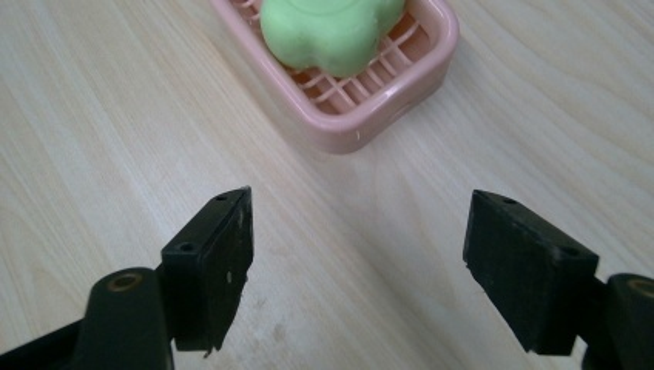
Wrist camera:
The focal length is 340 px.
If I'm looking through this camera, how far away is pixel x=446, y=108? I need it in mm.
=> Its depth is about 177 mm.
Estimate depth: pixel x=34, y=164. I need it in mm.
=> I'd say 194 mm.
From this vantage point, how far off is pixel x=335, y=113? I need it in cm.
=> It's roughly 16.8 cm from the lens.
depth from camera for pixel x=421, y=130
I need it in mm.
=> The depth is 176 mm.
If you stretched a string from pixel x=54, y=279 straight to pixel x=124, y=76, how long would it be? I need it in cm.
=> They're about 12.1 cm apart.
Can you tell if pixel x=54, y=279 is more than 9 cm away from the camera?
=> Yes.
